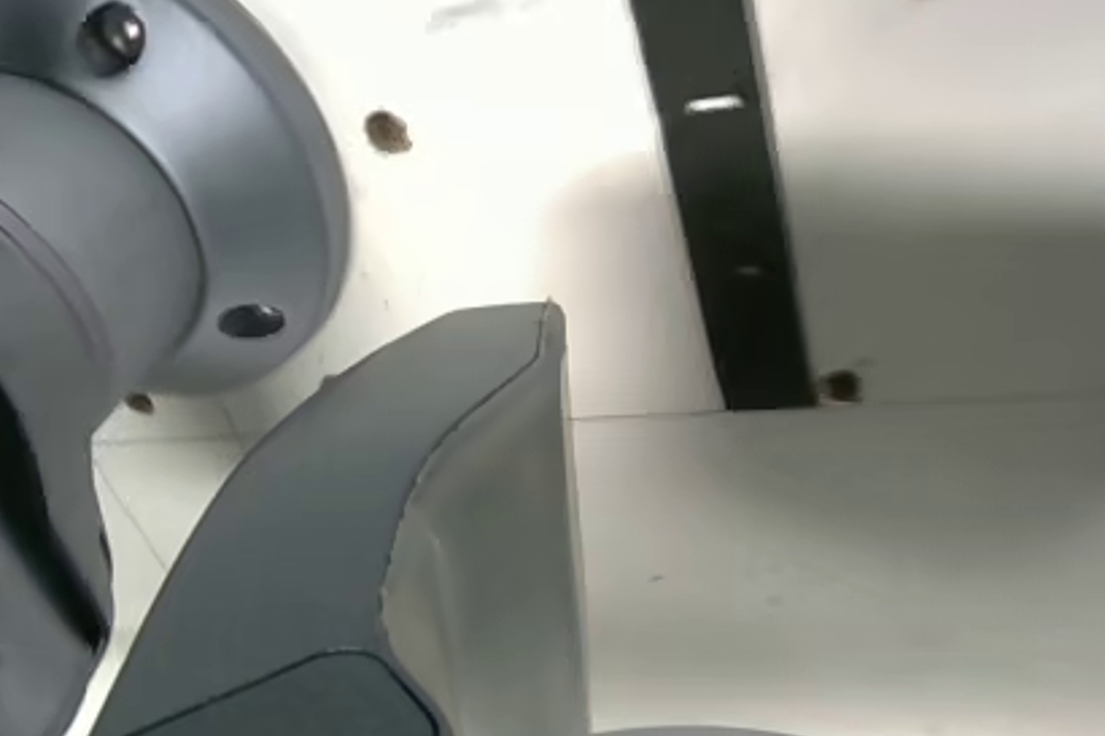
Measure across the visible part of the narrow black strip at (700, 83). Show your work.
Physical size ≈ 1.9 cm
Edges: (653, 91), (762, 73)
Apparent size = sqrt((762 - 653)^2 + (91 - 73)^2) = 110 px
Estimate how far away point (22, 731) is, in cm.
15.7
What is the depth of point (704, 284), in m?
0.21
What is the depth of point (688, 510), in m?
0.25
